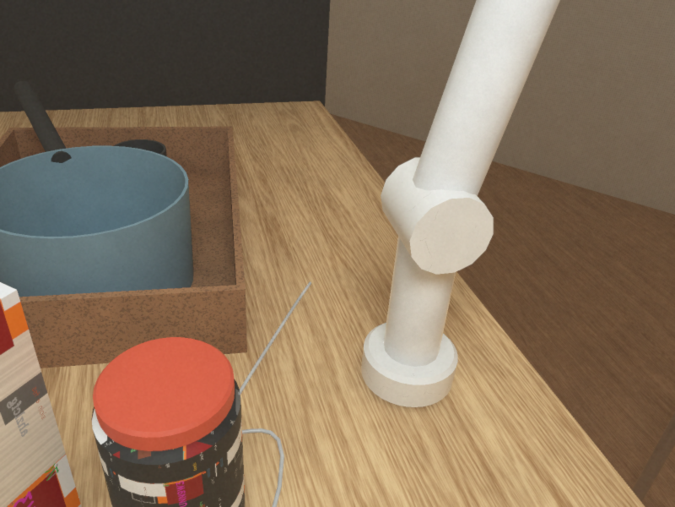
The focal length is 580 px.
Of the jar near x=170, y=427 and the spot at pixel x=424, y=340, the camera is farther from the spot at pixel x=424, y=340.
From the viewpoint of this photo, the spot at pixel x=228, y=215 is 77 cm away.
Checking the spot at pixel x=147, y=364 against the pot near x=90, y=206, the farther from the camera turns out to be the pot near x=90, y=206.
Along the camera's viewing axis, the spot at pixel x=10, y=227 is 61 cm out.
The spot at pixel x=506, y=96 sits 38 cm from the camera.
